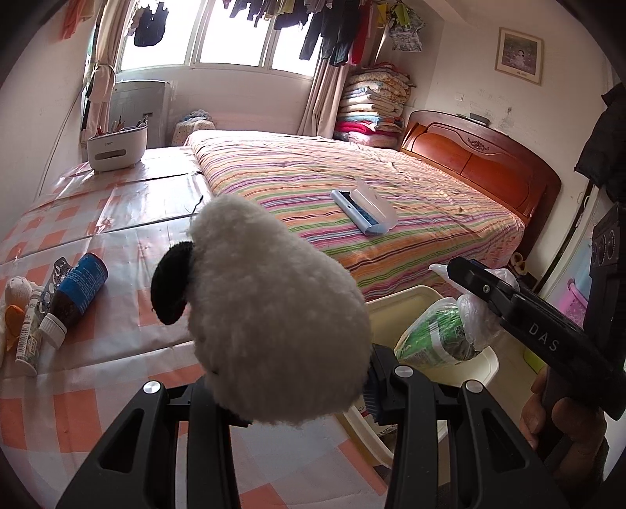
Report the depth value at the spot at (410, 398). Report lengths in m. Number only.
0.064

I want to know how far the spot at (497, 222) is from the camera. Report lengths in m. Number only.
0.919

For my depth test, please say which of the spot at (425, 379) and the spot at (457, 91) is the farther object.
spot at (457, 91)

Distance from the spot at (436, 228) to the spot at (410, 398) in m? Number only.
0.574

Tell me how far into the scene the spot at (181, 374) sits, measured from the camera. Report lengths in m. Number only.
0.163

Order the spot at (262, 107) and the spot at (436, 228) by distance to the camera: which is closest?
spot at (436, 228)

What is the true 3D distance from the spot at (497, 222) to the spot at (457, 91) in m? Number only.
1.733

